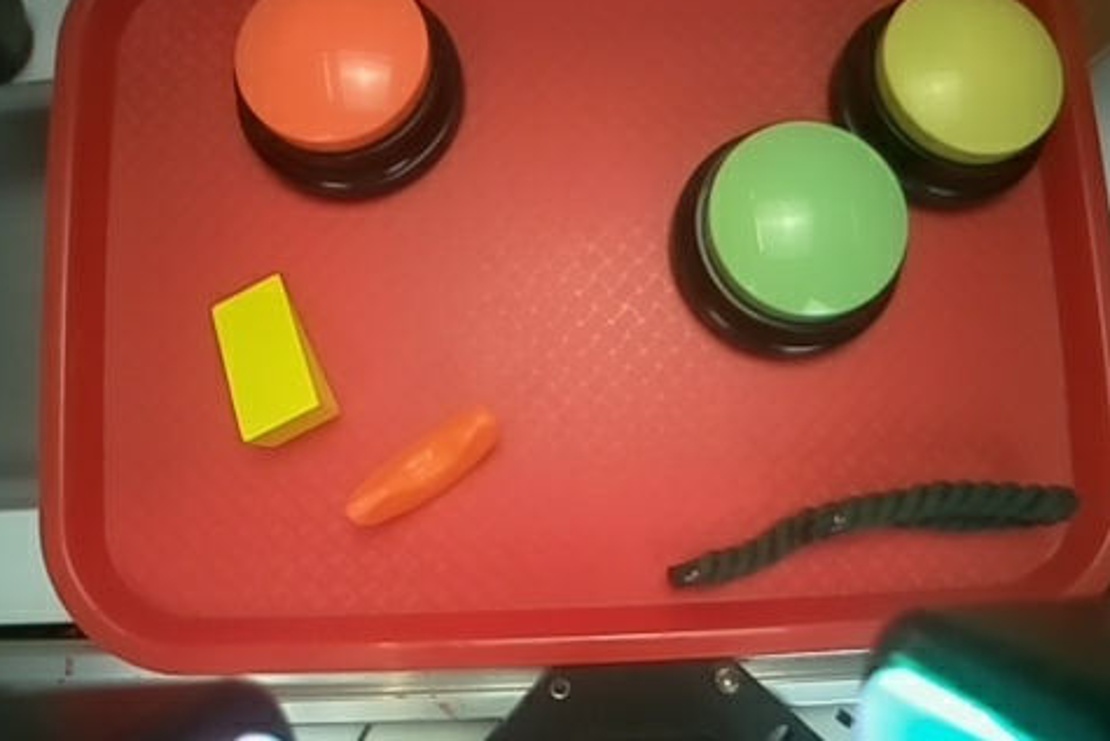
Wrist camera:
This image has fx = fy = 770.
On a slide of this picture viewed from its printed side, which way from the yellow button @ column 968, row 75 is the yellow wedge @ column 269, row 358, left or right? left
Which direction, right or left, in the image should the green button @ column 805, row 230 be carried to place it onto the yellow wedge @ column 269, row 358? left
Which direction, right or left from the camera's perspective, does the yellow button @ column 968, row 75 travel if someone pushes it directly toward the orange button @ column 337, row 66? left
Reading the picture upward from its lower edge, which comes last, the yellow wedge @ column 269, row 358 or the yellow button @ column 968, row 75? the yellow button
If this photo were turned upside down, which would then appear lower in it: the green button @ column 805, row 230 or the yellow wedge @ column 269, row 358? the green button
If the green button @ column 805, row 230 were pushed a little toward the right edge of the frame, would it get farther from the centre? yes
